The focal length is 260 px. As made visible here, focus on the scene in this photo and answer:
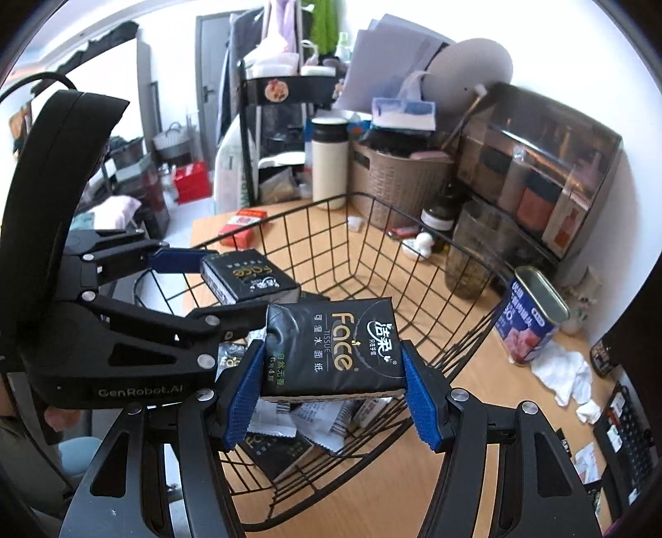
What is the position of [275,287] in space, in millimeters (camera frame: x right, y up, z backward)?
(-33, -6, -154)

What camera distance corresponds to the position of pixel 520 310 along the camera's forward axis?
24.2 centimetres

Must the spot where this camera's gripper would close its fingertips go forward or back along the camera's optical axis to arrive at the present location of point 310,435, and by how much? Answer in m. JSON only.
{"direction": "forward", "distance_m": 0.057}

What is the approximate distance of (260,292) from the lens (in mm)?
145

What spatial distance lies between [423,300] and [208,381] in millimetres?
274

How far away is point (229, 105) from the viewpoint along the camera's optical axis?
942 millimetres

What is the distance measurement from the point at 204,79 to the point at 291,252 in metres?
2.93

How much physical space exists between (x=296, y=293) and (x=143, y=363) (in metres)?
0.11

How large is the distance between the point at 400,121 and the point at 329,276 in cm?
25.9

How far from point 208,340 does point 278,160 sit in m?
0.79

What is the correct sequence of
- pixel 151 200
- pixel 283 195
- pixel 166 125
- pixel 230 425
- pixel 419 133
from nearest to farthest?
pixel 230 425, pixel 419 133, pixel 283 195, pixel 151 200, pixel 166 125

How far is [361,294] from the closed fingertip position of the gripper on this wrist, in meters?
0.21

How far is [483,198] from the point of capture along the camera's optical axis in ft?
1.08

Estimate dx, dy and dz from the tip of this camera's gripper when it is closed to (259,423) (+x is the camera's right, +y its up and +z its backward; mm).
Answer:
(-56, -76, -40)

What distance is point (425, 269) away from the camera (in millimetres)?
377

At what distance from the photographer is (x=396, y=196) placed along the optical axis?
0.39m

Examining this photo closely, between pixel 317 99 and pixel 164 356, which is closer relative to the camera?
pixel 164 356

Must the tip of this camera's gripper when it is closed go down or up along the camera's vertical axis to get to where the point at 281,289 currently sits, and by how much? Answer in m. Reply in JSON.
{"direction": "up", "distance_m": 0.029}

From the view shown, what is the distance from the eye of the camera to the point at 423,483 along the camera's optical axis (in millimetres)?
162

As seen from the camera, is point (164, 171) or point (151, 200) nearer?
point (151, 200)

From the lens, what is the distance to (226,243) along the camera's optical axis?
39.3 cm

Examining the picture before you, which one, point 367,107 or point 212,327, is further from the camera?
point 367,107

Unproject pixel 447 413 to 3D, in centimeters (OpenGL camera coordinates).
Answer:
(3.8, -4.3, -6.8)

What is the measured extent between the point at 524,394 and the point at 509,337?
7.9cm

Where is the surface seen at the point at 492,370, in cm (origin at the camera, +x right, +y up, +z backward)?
(19.7, -11.1, -24.9)

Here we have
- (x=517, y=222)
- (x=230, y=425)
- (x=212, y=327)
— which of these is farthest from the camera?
(x=517, y=222)

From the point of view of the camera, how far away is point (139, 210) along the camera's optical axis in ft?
4.44
